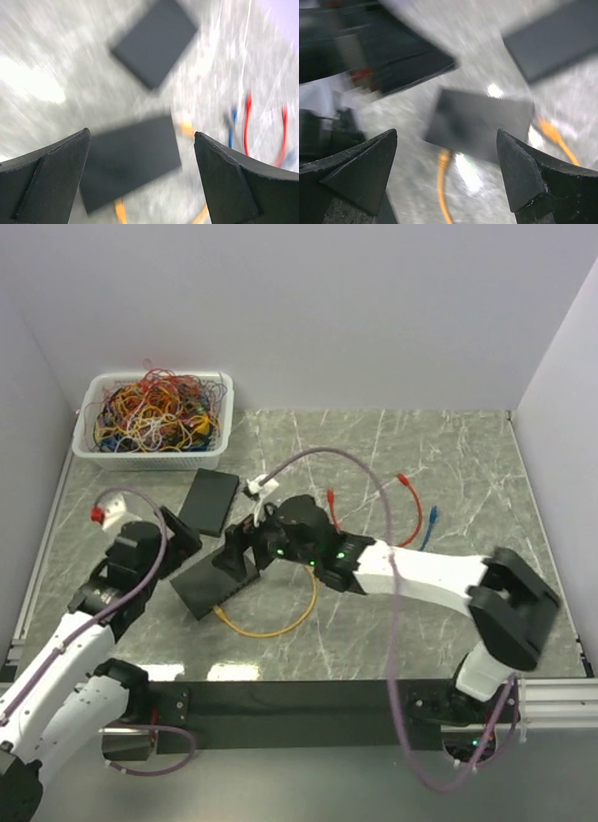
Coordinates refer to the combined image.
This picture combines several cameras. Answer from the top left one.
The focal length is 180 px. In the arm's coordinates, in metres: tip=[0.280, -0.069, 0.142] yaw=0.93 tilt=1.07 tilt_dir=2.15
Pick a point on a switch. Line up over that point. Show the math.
Switch: pixel (131, 161)
Spot straight below the gripper: (102, 132)
Error right in the picture ≈ 0.042 m
Error up in the picture ≈ -0.041 m
Picture right, in the arm's axes = (cos(yaw), sin(yaw)) = (cos(0.93), sin(0.93)) = (0.598, 0.802)
Picture up, in the arm's axes = (-sin(yaw), cos(yaw)) = (-0.802, 0.598)
Move = error right · picture right + error up · picture up = 0.042 · (0.598, 0.802) + (-0.041) · (-0.802, 0.598) = (0.058, 0.009) m
New position = tip + move = (0.280, -0.069) + (0.058, 0.009) = (0.338, -0.060) m
Distance to move = √(0.058² + 0.009²) = 0.059 m
Lined up already (within 0.02 m)? 0.059 ≥ 0.02, so no
